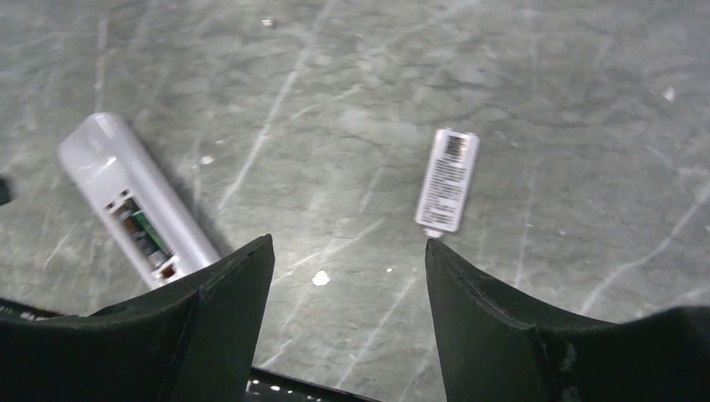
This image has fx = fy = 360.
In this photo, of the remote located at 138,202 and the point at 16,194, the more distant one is the point at 16,194.
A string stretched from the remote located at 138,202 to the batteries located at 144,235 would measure 2.1 centimeters.
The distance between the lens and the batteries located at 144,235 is 22.6 centimeters.
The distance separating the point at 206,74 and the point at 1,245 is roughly 21.2 centimeters.
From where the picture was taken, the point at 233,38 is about 22.3 centimeters away.
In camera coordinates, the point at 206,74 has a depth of 22.9 centimeters.
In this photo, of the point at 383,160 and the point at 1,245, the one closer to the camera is the point at 383,160.
